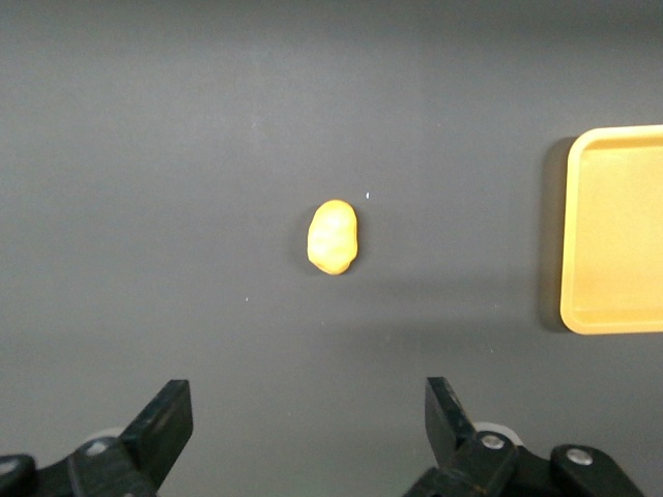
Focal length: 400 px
From the image, the width of the potato at pixel (334,237) is estimated at 6.3 cm.
In real life, the potato at pixel (334,237) is about 9.4 cm long.
The potato at pixel (334,237) sits 49.0 cm from the camera.
The z-distance from the camera to the tray at pixel (616,231) is 52.6 cm.
